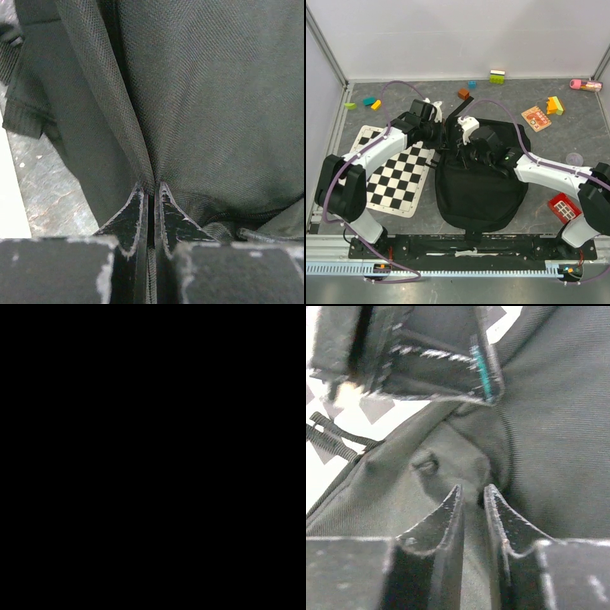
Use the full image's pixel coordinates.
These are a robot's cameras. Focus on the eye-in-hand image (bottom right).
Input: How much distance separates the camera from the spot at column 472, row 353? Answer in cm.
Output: It's about 14cm away.
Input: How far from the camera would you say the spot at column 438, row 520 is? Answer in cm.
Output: It's roughly 9cm from the lens.
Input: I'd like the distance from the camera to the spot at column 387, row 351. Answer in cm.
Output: That's 11cm.
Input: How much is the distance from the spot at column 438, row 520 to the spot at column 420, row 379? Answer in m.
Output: They're about 0.07m apart.
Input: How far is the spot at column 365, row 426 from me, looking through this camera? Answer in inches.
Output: The camera is 12in from the spot at column 365, row 426.
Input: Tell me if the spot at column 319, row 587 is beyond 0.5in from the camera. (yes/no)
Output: Yes
